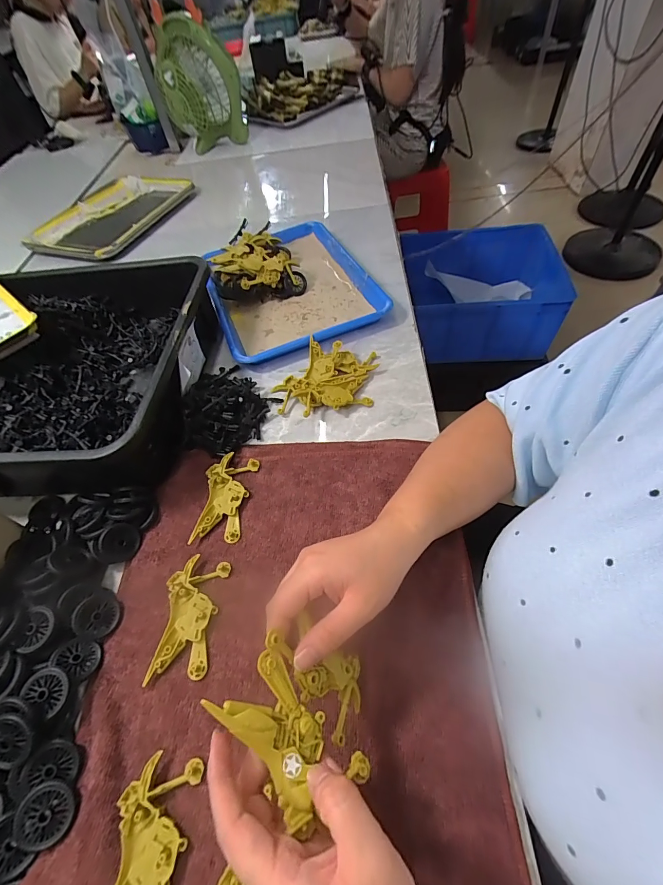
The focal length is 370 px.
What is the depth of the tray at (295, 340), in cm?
63.5
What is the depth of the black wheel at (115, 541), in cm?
37.9
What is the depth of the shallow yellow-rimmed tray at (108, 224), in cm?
87.3
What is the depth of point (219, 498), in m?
0.40
